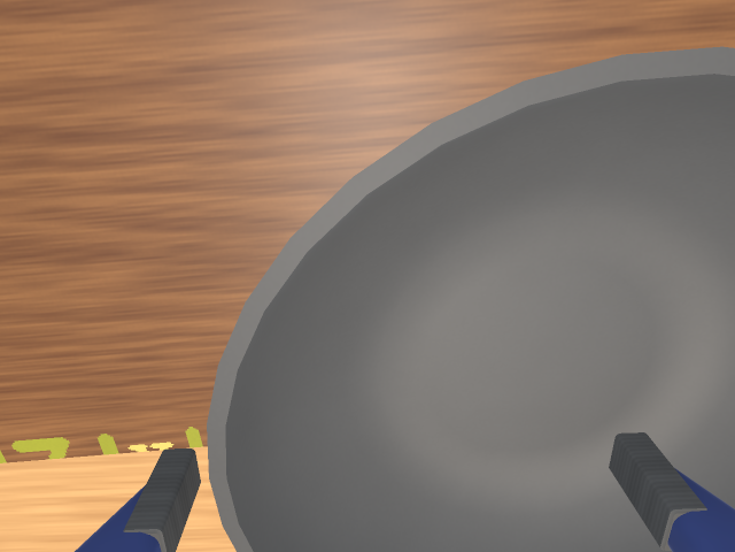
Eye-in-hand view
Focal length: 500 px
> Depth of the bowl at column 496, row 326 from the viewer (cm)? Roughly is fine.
Its depth is about 11 centimeters.
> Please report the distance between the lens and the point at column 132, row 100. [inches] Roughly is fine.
It's roughly 4 inches from the lens.
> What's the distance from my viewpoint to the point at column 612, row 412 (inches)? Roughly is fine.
Maybe 5 inches.
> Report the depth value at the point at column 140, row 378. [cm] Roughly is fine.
Looks like 12 centimeters.
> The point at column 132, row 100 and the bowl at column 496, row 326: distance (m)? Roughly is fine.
Close to 0.09 meters.
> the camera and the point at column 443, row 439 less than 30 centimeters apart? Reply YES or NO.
YES
